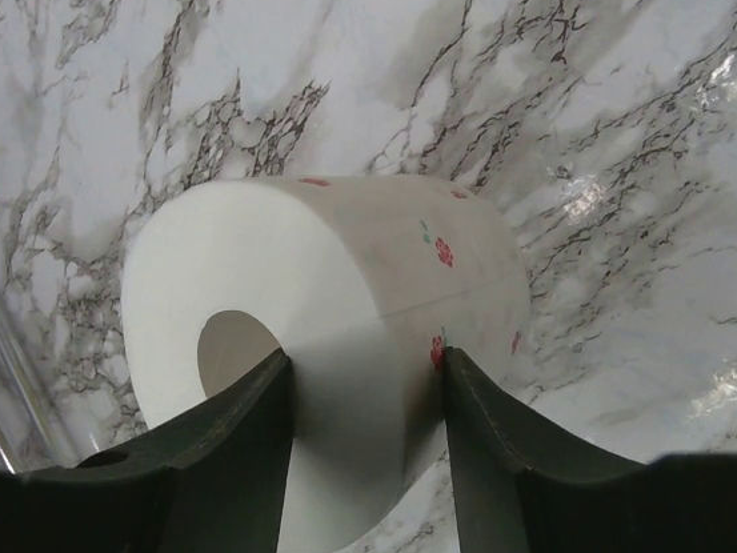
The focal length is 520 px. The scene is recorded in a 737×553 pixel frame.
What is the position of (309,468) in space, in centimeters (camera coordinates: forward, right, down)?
(13.6, -1.5, 5.1)

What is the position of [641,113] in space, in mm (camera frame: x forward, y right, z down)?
(184, 98, -58)

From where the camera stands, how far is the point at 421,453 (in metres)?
0.132

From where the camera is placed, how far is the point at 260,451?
105 mm

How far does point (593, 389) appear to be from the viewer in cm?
20.7

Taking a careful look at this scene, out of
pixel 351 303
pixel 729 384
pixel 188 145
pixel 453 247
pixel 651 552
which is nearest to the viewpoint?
pixel 651 552

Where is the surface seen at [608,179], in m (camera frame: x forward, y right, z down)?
(0.193, 0.090, -0.036)

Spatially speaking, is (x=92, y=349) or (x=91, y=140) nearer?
(x=91, y=140)

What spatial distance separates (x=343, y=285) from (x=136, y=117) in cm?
26.2

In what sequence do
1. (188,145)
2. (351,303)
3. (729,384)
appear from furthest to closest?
(188,145) > (729,384) > (351,303)

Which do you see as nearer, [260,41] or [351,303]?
[351,303]

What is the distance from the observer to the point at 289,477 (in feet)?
0.460

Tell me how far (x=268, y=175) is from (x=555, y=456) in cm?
23.3

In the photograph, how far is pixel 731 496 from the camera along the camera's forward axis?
30 millimetres

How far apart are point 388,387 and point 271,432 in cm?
2.8

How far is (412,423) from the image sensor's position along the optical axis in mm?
124

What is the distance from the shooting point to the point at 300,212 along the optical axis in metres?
0.125

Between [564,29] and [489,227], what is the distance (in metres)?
0.078

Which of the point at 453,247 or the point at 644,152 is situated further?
the point at 644,152

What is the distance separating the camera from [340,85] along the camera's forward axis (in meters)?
0.247

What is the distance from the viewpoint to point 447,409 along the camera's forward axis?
0.135 meters

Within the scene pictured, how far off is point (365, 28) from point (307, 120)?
5.1 cm

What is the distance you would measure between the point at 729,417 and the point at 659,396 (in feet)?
0.079
